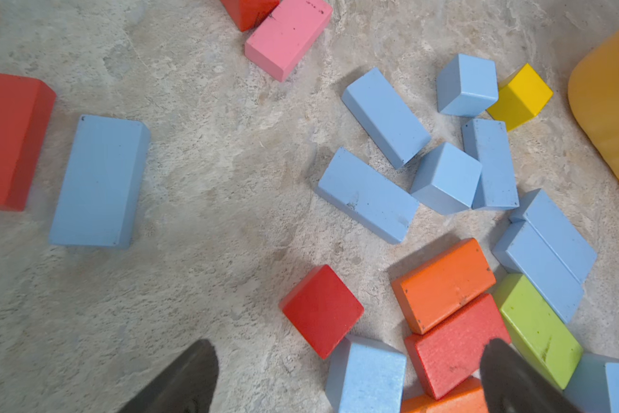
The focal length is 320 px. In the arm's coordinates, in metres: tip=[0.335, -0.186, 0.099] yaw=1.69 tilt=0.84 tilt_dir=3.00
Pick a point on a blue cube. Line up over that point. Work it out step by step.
Blue cube: pixel (365, 378)
Going straight down, the gripper lands at: (318, 326)
Gap right in the picture: about 0.024 m
Gap up in the picture: about -0.022 m
Picture right, in the arm's axes = (cos(yaw), sin(yaw)) = (cos(1.69), sin(1.69)) = (-0.119, 0.993)
Picture up, in the arm's axes = (-sin(yaw), cos(yaw)) = (-0.993, -0.119)
Move = gap right * picture right + gap up * picture up = 0.024 * (-0.119, 0.993) + (-0.022) * (-0.993, -0.119) = (0.019, 0.026) m
Target = tip + move = (0.335, -0.186) + (0.019, 0.026) = (0.354, -0.160) m
Distance to move = sqrt(0.019^2 + 0.026^2) = 0.032 m
Lined up before the move (within 0.02 m)? 0.032 >= 0.02, so no
